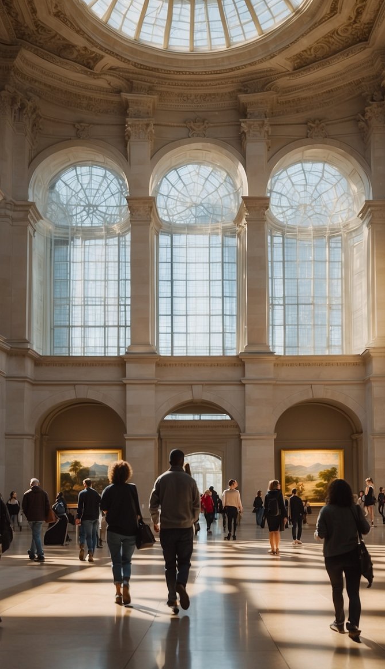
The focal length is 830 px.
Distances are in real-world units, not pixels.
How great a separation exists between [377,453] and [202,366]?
7.78 metres

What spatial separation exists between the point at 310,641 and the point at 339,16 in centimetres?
2850

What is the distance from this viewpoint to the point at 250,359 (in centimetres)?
3356

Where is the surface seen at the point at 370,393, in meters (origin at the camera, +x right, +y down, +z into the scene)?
(7.08, 2.34, 32.96)

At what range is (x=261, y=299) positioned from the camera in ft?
112

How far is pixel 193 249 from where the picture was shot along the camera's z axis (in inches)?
1472

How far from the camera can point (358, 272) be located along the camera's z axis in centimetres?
3572

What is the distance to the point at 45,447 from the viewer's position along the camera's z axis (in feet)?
123

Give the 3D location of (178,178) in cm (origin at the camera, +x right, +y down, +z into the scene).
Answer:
(-62, -720, 3815)

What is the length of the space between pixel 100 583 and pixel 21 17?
82.5 ft

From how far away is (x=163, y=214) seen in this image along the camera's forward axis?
3777 centimetres

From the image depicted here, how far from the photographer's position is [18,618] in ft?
29.5

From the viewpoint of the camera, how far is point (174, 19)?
120 feet

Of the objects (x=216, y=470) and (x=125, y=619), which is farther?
(x=216, y=470)

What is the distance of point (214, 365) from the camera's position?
33.9 meters

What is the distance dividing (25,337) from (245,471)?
33.3 feet

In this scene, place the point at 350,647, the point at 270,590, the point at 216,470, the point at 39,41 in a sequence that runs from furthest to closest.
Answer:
the point at 216,470 > the point at 39,41 > the point at 270,590 > the point at 350,647

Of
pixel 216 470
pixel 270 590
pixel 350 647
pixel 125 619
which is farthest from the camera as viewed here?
pixel 216 470

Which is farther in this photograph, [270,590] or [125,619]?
[270,590]

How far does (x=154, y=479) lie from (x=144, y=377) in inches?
162

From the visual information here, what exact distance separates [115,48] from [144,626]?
29.2 metres

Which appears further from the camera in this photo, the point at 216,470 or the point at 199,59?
the point at 216,470

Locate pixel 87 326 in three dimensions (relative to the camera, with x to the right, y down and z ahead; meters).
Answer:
(-4.62, -0.35, 36.35)
